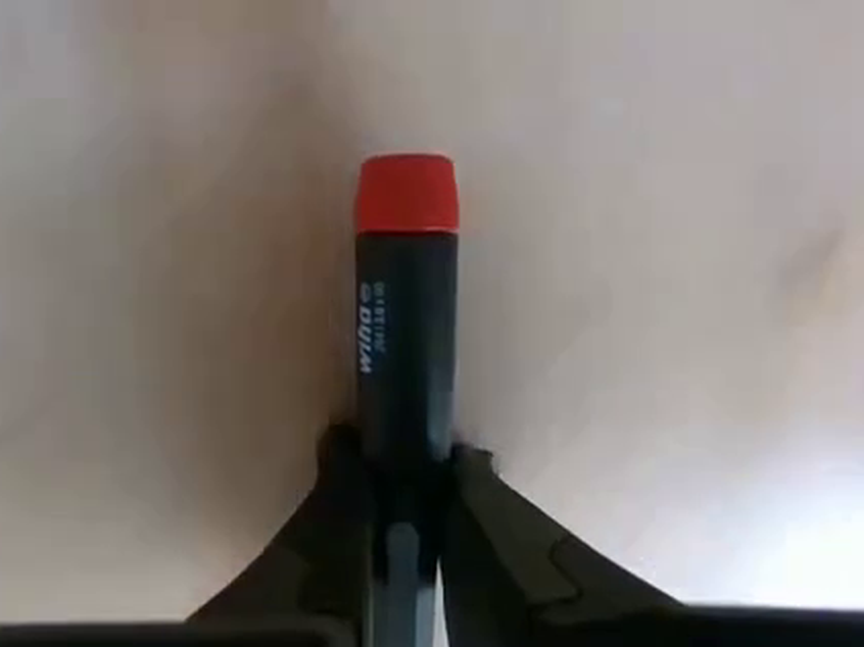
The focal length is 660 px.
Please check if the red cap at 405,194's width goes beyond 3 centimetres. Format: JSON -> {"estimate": false}
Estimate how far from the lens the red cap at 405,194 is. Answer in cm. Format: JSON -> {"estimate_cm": 8.2}
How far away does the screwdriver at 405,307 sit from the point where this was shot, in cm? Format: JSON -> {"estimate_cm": 8.4}
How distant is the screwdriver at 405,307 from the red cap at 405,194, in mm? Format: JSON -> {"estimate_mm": 14}
